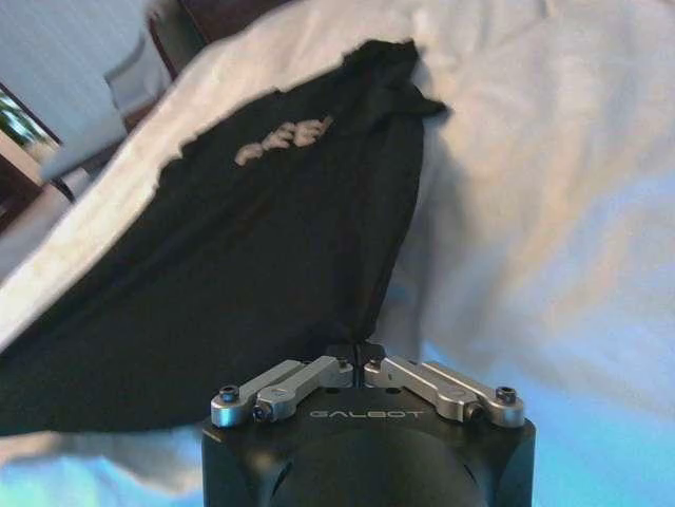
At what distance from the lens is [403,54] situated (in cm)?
63.9

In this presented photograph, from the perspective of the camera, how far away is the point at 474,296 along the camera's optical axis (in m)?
0.280

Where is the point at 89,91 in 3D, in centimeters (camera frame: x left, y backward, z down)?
(221.4, -372.2, -151.2)

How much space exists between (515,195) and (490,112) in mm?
139

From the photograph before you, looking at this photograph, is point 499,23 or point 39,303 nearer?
point 499,23

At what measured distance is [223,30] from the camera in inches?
113.20

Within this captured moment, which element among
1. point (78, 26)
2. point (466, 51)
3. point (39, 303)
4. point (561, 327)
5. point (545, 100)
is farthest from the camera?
point (78, 26)

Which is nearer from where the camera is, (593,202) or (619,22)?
(593,202)

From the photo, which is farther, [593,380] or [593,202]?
[593,202]

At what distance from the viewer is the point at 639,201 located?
0.266 meters

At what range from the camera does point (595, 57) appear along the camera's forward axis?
392 mm

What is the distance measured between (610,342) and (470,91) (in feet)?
1.131

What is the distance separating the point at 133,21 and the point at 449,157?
3.801 m

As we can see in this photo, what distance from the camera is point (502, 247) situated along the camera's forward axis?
300mm

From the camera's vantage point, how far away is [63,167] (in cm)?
332.0

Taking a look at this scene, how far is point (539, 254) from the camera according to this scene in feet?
0.919

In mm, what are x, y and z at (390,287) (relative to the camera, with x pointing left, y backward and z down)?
(-46, -330, 24)

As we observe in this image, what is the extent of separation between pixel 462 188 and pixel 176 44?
3099 millimetres

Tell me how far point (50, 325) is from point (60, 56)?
407.9cm

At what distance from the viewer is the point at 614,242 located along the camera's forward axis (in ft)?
0.839

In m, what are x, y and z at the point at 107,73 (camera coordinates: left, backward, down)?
(1.970, -3.575, -1.609)

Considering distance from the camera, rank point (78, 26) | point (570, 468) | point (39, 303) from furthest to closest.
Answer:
point (78, 26), point (39, 303), point (570, 468)

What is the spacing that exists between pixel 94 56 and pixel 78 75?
27.0cm
